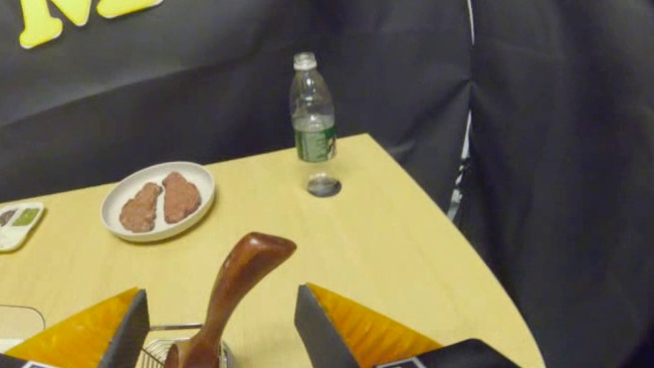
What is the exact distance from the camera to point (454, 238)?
381 mm

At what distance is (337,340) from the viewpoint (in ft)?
0.348

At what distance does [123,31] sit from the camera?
0.482m

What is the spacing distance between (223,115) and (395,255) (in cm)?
47.3

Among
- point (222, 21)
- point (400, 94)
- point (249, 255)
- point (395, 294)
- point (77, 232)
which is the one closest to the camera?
point (249, 255)

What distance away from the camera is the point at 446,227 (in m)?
0.399

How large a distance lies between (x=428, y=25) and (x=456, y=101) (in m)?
0.230

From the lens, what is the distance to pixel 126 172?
61.7cm

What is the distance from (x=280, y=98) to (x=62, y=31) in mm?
507

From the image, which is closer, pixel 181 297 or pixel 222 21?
pixel 181 297

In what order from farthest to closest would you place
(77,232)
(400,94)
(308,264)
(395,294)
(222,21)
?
(400,94) → (222,21) → (77,232) → (308,264) → (395,294)

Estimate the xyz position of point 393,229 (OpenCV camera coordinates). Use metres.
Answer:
(0.087, 0.064, 0.404)

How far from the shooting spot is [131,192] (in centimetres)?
49.2

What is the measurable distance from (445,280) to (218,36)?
23.76 inches

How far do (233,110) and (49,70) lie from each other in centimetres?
42.5

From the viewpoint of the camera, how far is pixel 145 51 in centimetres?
51.7

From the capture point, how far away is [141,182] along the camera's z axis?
1.676 feet

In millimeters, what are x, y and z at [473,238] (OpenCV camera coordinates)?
(474, 189, 927)

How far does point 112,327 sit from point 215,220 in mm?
355

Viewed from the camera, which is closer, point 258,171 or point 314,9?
point 258,171

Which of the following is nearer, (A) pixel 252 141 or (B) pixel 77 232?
(B) pixel 77 232

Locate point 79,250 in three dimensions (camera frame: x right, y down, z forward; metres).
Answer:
(-0.362, 0.126, 0.376)

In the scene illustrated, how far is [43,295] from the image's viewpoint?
292 mm
